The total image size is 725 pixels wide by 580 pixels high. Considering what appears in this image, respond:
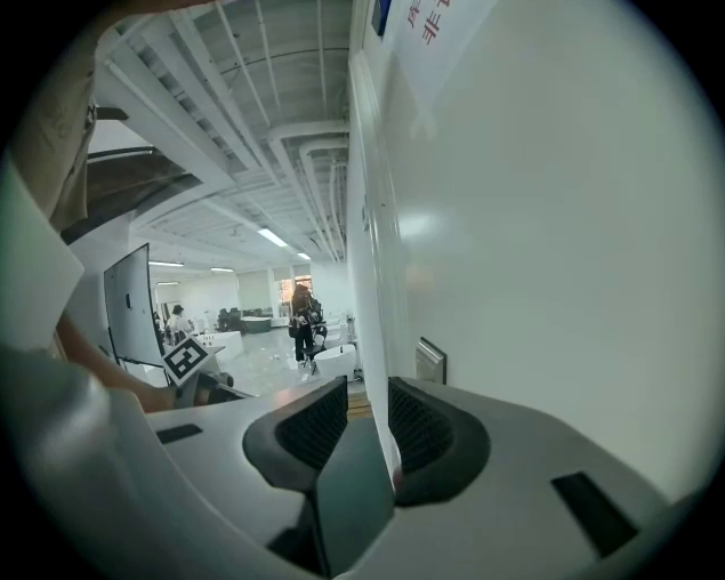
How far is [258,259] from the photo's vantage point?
3.991m

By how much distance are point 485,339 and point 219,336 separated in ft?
16.420

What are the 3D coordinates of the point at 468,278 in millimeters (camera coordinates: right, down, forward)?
(93, -11, 137)

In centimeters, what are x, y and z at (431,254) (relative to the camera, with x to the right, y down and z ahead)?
(8.4, -4.4, 20.1)

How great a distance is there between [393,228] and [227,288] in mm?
5216

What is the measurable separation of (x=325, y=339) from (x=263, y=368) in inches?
56.68

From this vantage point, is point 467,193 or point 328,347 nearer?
point 467,193

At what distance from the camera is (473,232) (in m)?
0.123

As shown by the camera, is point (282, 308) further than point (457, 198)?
Yes

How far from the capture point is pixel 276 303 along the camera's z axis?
4288 mm

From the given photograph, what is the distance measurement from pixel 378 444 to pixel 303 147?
2301 millimetres

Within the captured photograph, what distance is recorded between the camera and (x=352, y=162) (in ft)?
2.920

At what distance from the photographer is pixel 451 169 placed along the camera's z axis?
0.429ft

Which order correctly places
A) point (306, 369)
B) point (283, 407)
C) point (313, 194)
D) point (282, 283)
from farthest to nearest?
1. point (282, 283)
2. point (306, 369)
3. point (313, 194)
4. point (283, 407)

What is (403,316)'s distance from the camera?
31.8cm

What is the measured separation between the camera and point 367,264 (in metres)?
0.750

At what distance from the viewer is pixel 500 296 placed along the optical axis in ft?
0.339

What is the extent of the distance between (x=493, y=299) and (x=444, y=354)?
103 mm

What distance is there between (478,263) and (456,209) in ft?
0.182

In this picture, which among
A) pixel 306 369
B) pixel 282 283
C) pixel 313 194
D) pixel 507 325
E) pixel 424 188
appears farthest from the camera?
pixel 282 283

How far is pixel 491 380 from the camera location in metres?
0.111

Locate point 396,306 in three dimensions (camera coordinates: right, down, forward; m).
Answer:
(0.068, 0.033, 0.335)

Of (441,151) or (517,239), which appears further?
(441,151)
